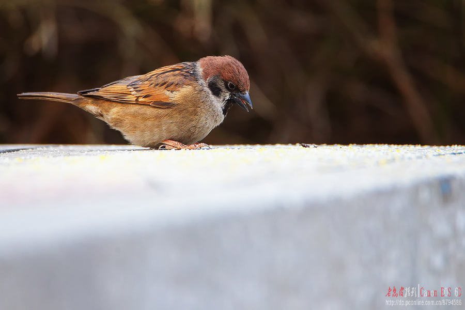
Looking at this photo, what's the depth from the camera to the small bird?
Roughly 16.7 inches.
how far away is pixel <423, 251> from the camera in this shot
Roughly 10.0 inches.
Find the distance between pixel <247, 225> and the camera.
Roughly 8.9 inches.
